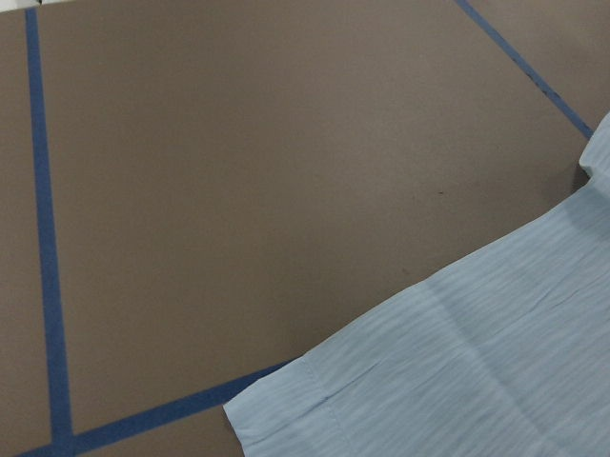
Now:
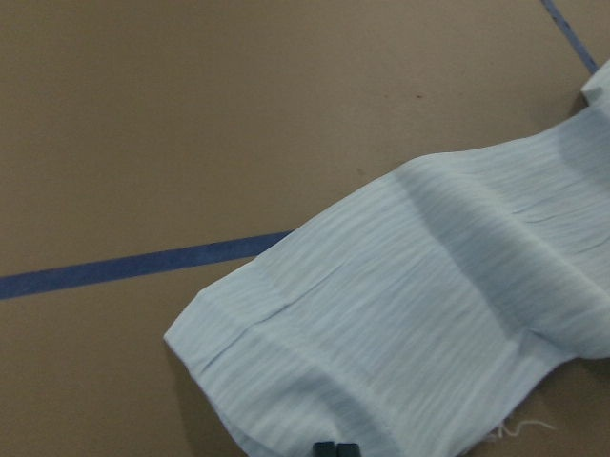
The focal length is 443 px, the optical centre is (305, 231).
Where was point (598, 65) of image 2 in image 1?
[591, 129]
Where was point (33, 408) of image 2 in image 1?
out of view
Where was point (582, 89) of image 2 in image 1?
[579, 161]
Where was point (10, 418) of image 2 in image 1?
out of view
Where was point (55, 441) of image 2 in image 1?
out of view
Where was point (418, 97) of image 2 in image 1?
[437, 195]
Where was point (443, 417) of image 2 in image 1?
out of view
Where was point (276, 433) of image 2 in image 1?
out of view
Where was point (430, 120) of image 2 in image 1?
[450, 216]
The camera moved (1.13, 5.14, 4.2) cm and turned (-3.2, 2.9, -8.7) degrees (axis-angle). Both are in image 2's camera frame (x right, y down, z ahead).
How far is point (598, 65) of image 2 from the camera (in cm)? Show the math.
In image 1: (591, 129)
Lens distortion: small
Without the rotation = (591, 129) rotated by (3.2, -2.9, 8.7) degrees = (577, 149)
Parallax in y = 149 - 65 = 84 px
Pixels from centre = 149 - 231 = -82 px
Depth = (focal length × move down - pixels from centre × move ahead) / parallax = (443 × 5.14 - (-82) × 4.2) / 84 = (2277.02 - (-344.4)) / 84 = 2621.42 / 84 = 31.2 cm
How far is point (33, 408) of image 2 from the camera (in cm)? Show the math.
In image 1: out of view, so can't triangulate
Estimated depth ≈ 16.2 cm
